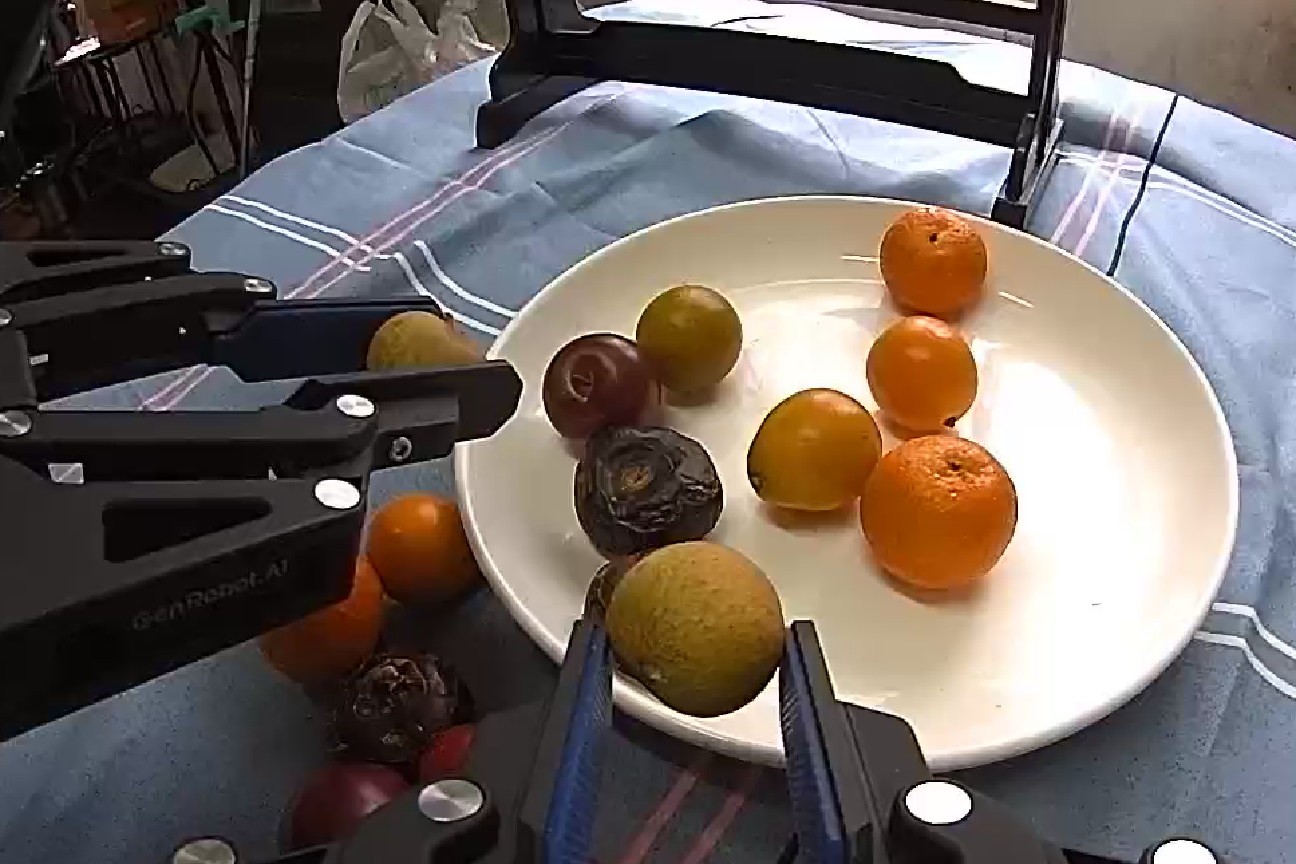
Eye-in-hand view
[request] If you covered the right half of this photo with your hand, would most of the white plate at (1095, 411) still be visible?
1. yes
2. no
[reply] 2
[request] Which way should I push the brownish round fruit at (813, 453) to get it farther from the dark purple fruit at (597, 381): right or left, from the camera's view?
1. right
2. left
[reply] 1
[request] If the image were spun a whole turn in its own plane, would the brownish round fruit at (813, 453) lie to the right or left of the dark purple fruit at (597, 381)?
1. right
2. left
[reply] 1
